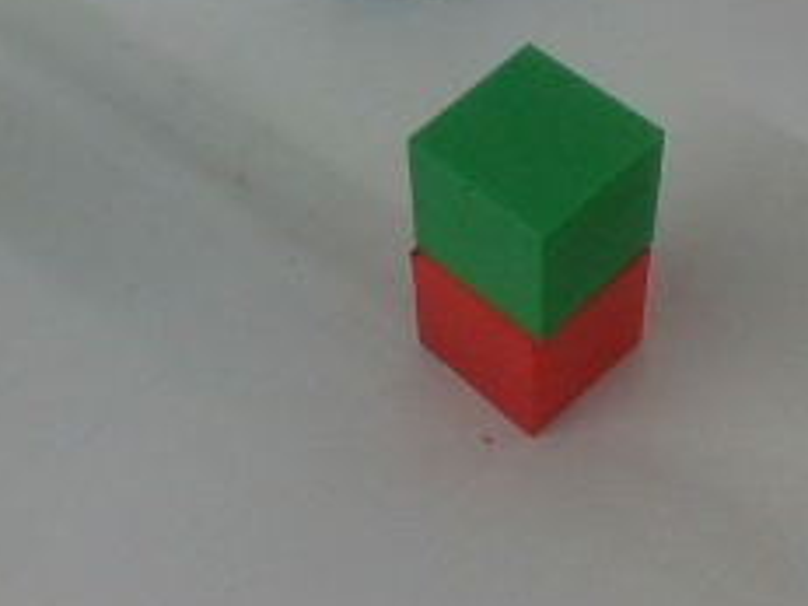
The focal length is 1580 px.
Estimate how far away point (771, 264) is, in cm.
51.7
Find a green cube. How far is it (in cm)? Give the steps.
Position in the image: (536, 155)
Endpoints: (450, 270), (618, 102)
Span in pixels = √((618 - 450)² + (270 - 102)²) = 238 px
True span ≈ 6.8 cm
Distance = focal length · true span / span in pixels = 1580 · 6.8 / 238 = 45.1 cm
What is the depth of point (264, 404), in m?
0.501
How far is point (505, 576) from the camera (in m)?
0.457
